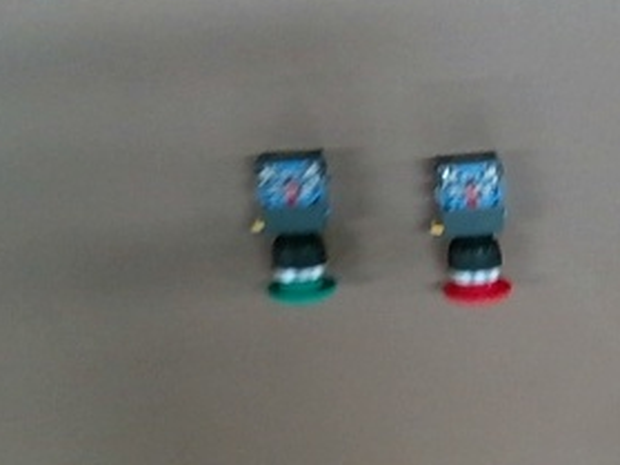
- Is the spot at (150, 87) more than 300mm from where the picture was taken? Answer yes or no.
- yes
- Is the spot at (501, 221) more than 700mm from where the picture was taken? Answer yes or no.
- no
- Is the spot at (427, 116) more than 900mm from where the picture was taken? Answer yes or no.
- no
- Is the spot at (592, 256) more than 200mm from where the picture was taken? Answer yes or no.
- yes
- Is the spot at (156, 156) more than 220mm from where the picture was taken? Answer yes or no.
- yes
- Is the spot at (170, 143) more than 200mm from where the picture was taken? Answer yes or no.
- yes
